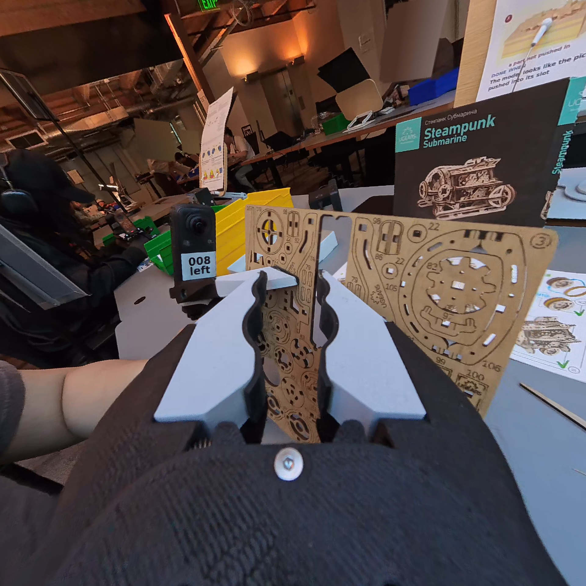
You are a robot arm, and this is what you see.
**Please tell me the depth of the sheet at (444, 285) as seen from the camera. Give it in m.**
0.10 meters.

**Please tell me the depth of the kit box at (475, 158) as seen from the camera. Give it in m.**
0.32 meters.

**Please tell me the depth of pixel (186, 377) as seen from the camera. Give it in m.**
0.07 meters.

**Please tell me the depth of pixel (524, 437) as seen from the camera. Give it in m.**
0.18 meters.

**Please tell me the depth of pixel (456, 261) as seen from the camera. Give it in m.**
0.09 meters.

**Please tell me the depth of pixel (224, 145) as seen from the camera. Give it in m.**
1.12 meters.

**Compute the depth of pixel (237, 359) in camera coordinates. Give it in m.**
0.08 meters.

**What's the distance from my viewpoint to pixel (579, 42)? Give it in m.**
0.26 meters.

